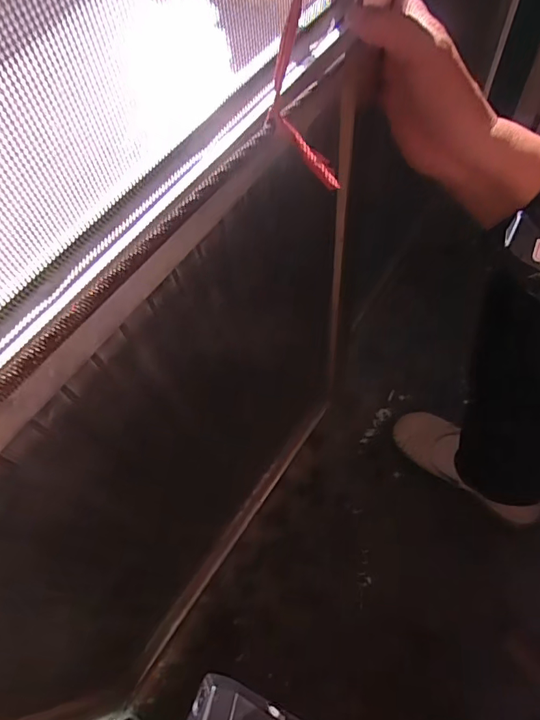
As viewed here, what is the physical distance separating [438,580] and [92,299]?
70.2cm

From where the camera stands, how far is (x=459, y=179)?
31.8 cm

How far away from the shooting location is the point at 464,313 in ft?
3.138

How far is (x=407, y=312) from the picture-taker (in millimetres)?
933

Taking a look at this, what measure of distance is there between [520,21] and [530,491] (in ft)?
2.256

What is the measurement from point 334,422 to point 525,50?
0.677 meters

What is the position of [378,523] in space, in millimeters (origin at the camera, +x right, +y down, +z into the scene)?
(172, 257, 762)

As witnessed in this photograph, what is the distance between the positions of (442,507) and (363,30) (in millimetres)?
664

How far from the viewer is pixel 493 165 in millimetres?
307

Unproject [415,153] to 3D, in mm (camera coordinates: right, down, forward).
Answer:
(95, -133, 317)

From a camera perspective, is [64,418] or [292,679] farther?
[292,679]

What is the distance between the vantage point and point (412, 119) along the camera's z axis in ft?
1.007

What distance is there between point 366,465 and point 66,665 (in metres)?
0.513

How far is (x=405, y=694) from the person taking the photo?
2.133ft

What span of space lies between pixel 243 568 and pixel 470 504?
1.188 feet

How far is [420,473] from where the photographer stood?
78.8cm

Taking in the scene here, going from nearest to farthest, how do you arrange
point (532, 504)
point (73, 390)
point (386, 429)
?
point (73, 390) < point (532, 504) < point (386, 429)

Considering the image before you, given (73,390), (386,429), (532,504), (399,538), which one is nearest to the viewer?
(73,390)

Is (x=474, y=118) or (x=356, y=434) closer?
(x=474, y=118)

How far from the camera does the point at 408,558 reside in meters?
0.735

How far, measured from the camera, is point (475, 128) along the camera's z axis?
0.995 feet

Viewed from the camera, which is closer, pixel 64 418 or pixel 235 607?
pixel 64 418

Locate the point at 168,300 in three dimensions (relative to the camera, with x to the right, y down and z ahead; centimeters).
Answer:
(-6.0, -3.5, 29.5)
